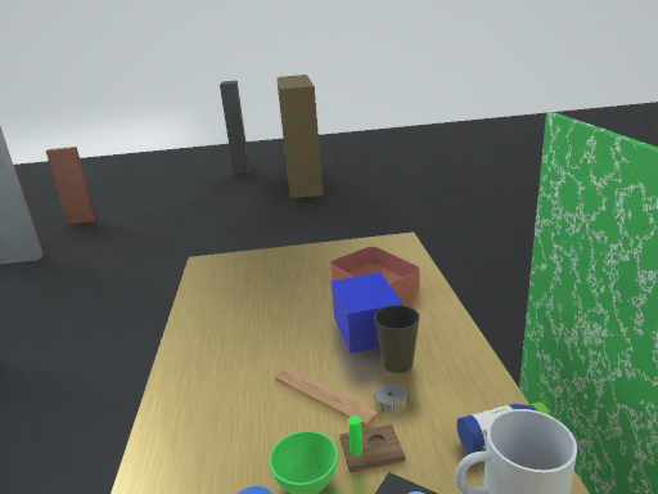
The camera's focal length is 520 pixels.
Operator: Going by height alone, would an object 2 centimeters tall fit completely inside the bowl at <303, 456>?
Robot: yes
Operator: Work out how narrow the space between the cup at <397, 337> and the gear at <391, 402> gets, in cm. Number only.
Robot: 4
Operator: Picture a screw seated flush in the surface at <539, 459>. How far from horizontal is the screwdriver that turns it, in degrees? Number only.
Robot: 0
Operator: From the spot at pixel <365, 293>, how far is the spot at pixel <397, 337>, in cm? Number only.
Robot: 13
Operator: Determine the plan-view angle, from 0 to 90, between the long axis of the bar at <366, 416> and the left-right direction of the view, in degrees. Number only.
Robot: 40
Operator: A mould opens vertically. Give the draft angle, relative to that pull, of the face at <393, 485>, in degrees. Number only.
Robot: 90
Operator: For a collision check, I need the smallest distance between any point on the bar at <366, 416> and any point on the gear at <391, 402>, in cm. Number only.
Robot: 1
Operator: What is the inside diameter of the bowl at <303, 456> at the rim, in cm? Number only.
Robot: 8
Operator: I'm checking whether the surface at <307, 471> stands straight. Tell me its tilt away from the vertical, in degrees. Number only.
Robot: 88
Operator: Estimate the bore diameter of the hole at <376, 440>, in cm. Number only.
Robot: 2
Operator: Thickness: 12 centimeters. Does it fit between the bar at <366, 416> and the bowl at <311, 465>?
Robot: no
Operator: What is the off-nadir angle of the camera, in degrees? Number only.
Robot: 66
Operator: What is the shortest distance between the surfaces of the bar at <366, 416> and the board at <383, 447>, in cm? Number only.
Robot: 1
